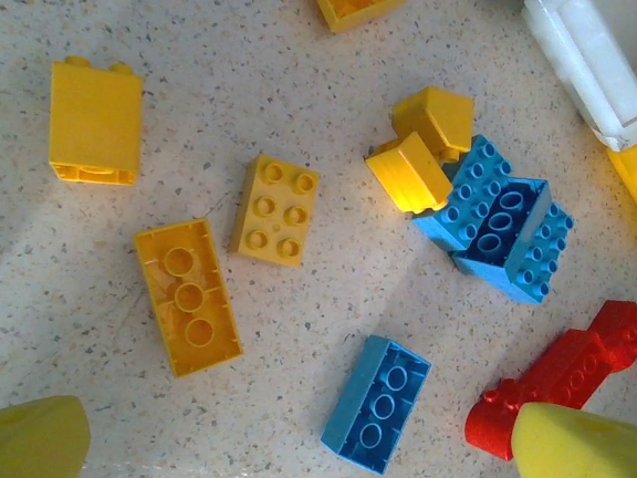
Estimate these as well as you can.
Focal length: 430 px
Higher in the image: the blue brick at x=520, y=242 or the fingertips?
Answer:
the blue brick at x=520, y=242
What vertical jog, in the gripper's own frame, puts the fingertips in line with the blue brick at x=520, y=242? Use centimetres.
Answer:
2.7 cm down
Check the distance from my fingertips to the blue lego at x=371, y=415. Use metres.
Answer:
0.146 m
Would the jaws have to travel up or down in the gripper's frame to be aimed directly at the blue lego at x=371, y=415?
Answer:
down
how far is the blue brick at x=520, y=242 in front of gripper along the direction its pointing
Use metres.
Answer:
0.159 m
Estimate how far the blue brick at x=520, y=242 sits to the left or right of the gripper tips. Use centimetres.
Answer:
12.6 cm to the right
